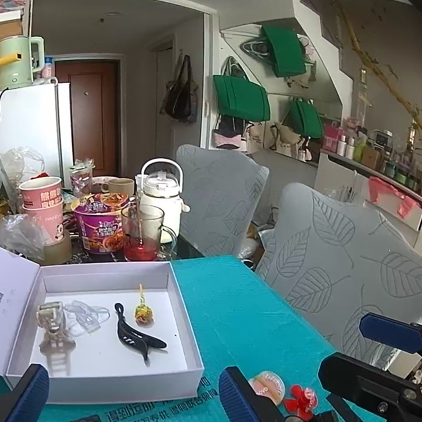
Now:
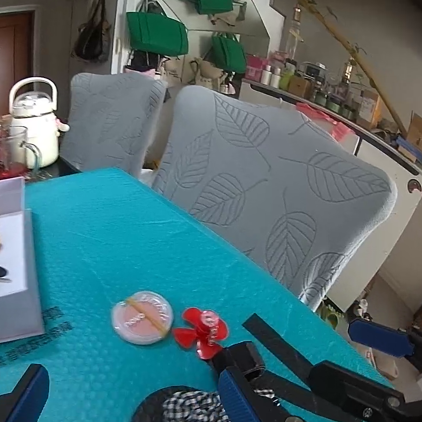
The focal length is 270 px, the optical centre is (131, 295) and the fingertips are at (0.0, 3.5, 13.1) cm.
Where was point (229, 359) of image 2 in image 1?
out of view
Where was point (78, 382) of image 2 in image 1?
out of view
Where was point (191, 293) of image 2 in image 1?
[293, 373]
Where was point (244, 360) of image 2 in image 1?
out of view
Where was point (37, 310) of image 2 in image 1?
[197, 382]
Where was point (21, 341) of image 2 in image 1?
[180, 400]
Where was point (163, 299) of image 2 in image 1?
[279, 378]
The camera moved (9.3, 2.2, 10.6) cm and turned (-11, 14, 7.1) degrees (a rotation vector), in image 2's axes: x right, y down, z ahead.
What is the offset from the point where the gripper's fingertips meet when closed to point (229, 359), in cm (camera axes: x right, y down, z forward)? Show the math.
Same point in image 1: out of view, so can't triangulate
Depth ≈ 19.1 cm
Right of the camera ≈ 7.5 cm
Down from the camera ≈ 4.8 cm
From the fingertips = (right, down, depth) − fingertips = (7.5, 4.8, 19.1) − (0.0, 3.5, 13.1) = (7.5, 1.3, 6.0) cm
Would the fingertips close on that exact spot? no
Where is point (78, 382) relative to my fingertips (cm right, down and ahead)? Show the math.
Same point in image 1: out of view, so can't triangulate
Depth ≈ 20.7 cm
Right of the camera ≈ -4.2 cm
Down from the camera ≈ 7.0 cm
From the fingertips = (right, down, depth) − fingertips = (-4.2, 7.0, 20.7) − (0.0, 3.5, 13.1) = (-4.2, 3.5, 7.6) cm
Would the fingertips close on that exact spot? no
